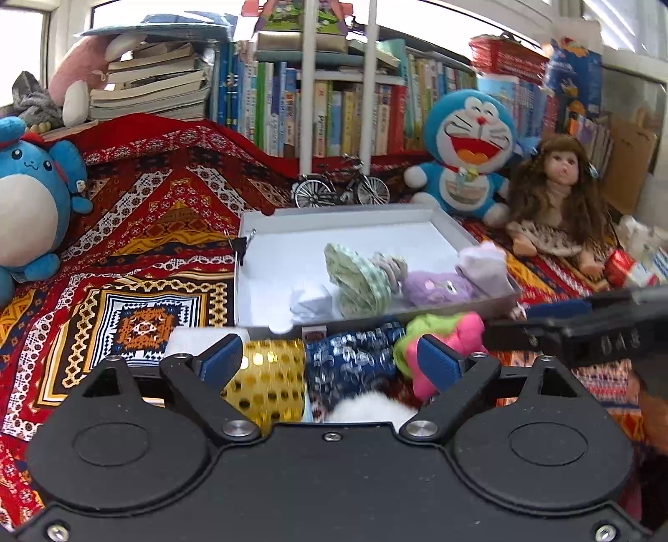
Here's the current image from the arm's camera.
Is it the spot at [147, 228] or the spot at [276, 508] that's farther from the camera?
spot at [147, 228]
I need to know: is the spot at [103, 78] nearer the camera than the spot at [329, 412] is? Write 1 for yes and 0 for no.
0
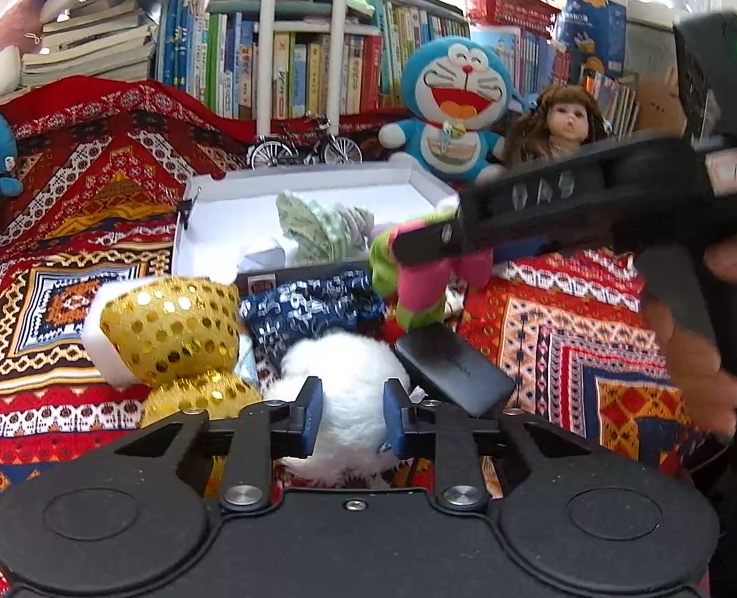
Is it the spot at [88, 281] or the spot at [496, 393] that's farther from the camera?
spot at [88, 281]
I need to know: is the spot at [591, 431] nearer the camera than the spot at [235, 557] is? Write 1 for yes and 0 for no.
0
